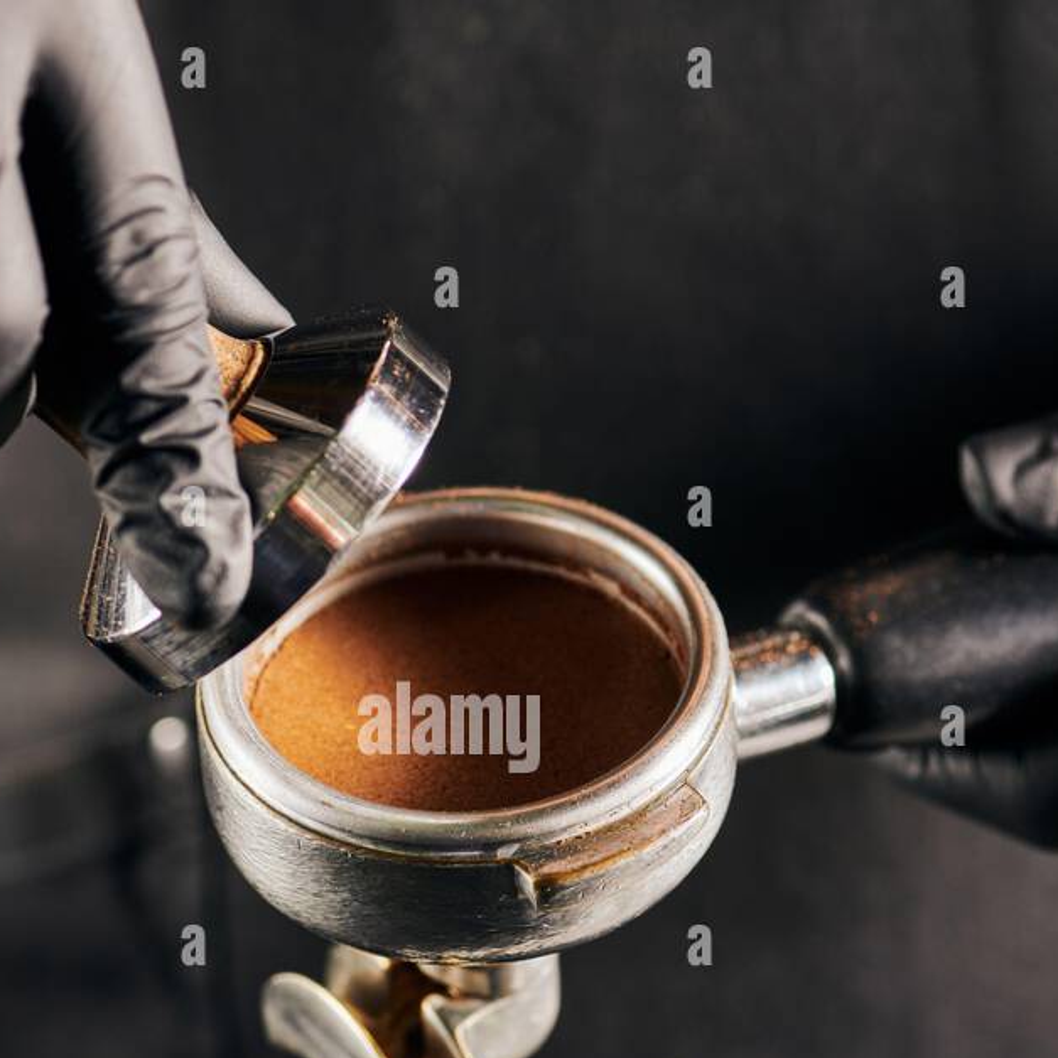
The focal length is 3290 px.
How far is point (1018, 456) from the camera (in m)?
0.495
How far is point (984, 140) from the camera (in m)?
0.534
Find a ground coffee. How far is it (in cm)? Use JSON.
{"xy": [454, 665], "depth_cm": 43.3}
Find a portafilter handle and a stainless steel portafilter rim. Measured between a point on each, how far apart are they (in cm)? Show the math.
Portafilter handle: pixel (944, 636), depth ≈ 47.9 cm
Stainless steel portafilter rim: pixel (468, 545), depth ≈ 44.6 cm
Offset in the image plane ≈ 7.0 cm
Depth offset = 47.9 - 44.6 = 3.3 cm
Distance = sqrt(offset in the image plane^2 + depth offset^2) = sqrt(7.0^2 + 3.3^2) = 7.7 cm
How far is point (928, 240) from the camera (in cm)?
53.7
